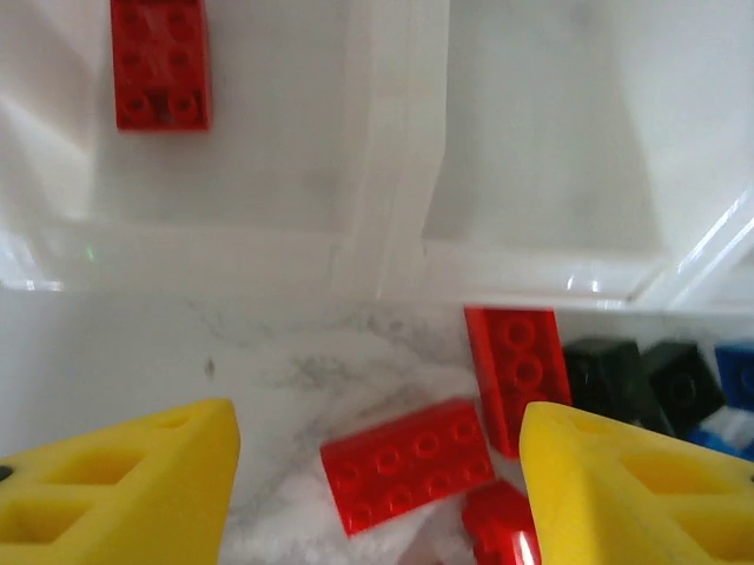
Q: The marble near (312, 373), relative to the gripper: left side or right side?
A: Left, no doubt.
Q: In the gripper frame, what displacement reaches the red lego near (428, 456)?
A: You'd move 1.8 centimeters to the right, 7.2 centimeters down and 5.2 centimeters forward.
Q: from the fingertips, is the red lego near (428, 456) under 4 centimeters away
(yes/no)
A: no
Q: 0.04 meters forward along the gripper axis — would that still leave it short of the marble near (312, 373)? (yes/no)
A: yes
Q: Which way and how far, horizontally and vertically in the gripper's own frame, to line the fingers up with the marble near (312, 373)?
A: The sideways and vertical offset from the gripper's axis to the marble near (312, 373) is 2.9 centimeters to the left and 5.6 centimeters down.
